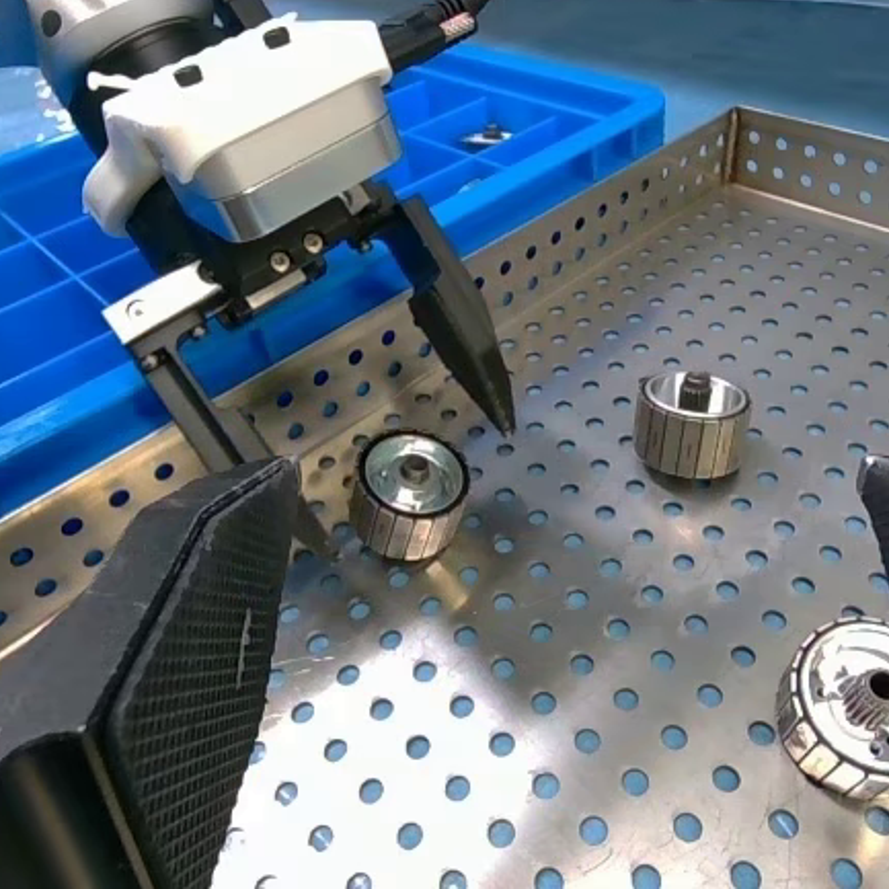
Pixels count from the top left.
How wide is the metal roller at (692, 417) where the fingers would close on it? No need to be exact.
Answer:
approximately 34 millimeters
